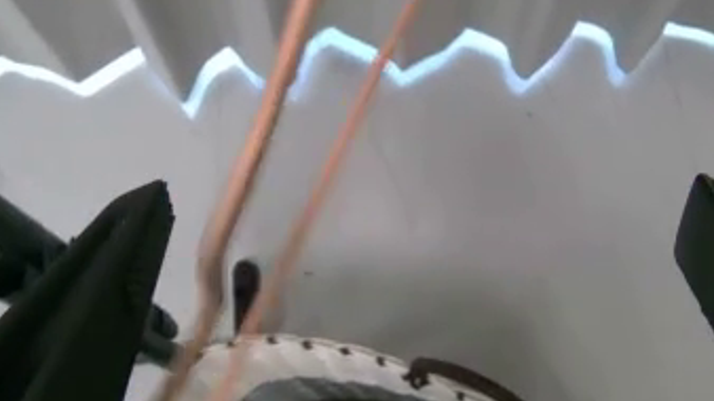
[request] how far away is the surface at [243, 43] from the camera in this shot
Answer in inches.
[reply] The surface at [243, 43] appears at a camera distance of 43.5 in.
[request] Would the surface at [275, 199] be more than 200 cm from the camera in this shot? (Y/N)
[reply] N
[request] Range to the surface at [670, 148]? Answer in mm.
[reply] Looking through the camera, the surface at [670, 148] is about 1160 mm away.
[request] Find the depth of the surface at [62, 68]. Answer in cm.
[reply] In this image, the depth of the surface at [62, 68] is roughly 114.0 cm.
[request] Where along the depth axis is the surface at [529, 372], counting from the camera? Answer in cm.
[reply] From the lens, the surface at [529, 372] is about 103.5 cm away.
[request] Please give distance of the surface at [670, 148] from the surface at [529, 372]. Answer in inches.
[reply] The surface at [670, 148] and the surface at [529, 372] are 18.3 in apart.
